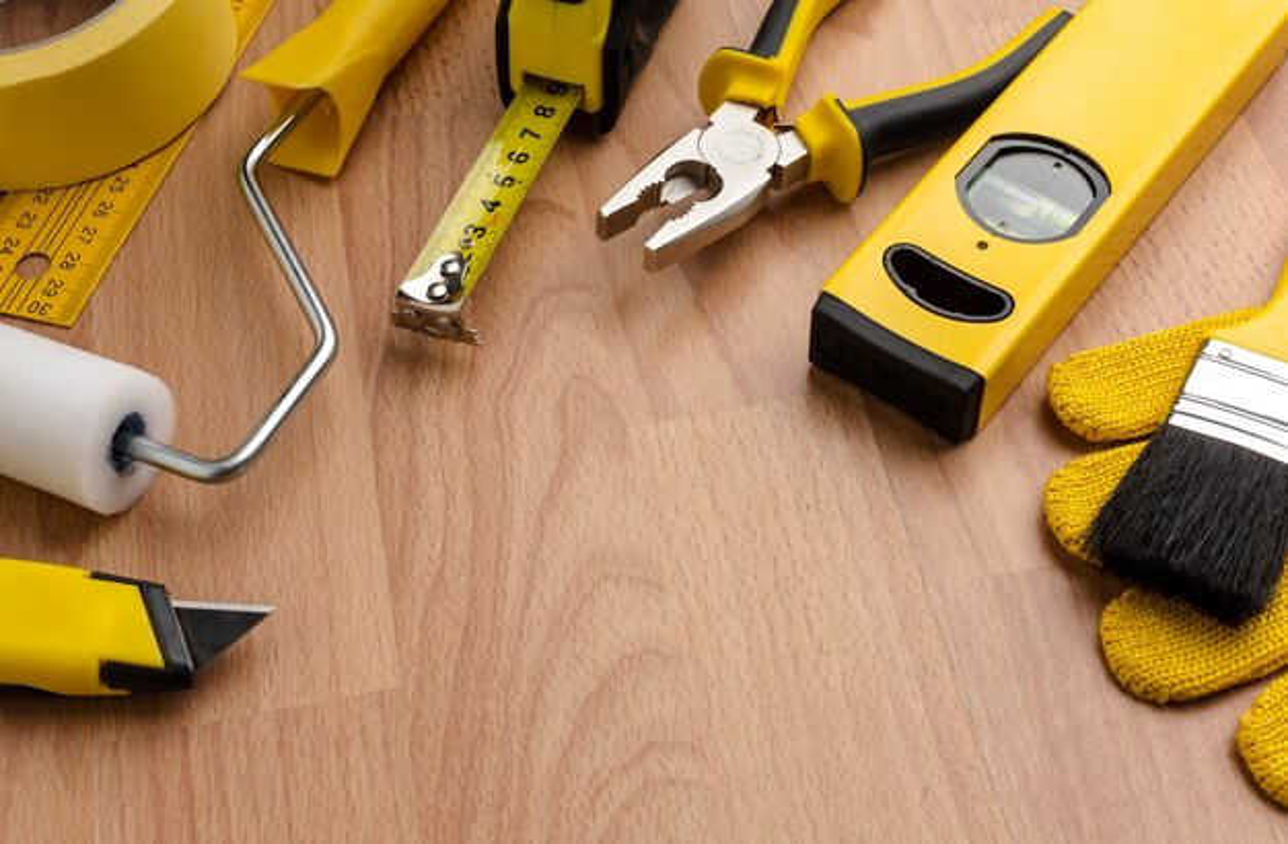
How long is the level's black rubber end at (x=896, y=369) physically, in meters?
0.052 m
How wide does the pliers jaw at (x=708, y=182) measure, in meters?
0.029 m
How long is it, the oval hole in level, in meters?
0.037 m
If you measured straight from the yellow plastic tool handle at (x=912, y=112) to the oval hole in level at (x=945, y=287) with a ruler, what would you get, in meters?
0.061 m
